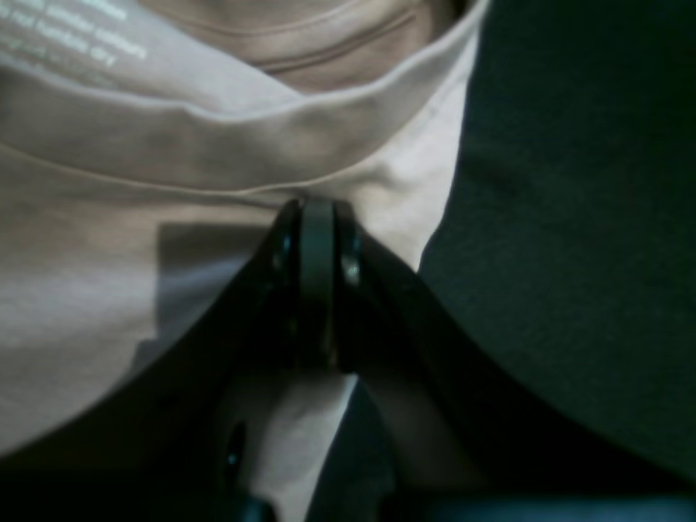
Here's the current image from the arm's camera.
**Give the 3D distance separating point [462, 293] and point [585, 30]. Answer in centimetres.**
8.9

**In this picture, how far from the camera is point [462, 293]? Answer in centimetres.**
13.1

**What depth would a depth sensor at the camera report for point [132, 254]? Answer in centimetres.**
11.1

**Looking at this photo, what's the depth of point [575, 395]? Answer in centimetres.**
14.1

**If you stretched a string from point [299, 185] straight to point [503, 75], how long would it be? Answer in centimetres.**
7.1

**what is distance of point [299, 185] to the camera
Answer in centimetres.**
11.4

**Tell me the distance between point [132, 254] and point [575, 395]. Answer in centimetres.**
15.1

